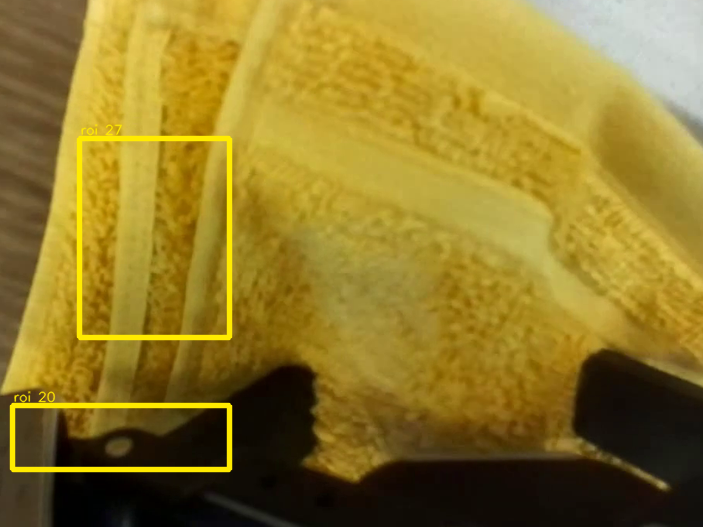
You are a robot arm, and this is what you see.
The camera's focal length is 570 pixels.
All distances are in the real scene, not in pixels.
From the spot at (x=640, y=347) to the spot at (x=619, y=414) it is 0.02 m.
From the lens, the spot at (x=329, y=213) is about 0.13 m away.
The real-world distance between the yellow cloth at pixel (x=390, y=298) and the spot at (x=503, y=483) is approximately 0.05 m.
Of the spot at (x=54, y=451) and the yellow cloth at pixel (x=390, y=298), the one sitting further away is the yellow cloth at pixel (x=390, y=298).
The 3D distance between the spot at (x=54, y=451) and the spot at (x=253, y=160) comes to 0.07 m.
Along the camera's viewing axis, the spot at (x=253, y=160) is 0.12 m out.
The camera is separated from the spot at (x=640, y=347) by 0.14 m.
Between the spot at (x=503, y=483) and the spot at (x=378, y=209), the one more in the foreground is the spot at (x=503, y=483).
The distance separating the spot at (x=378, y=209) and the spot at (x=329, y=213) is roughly 0.01 m.
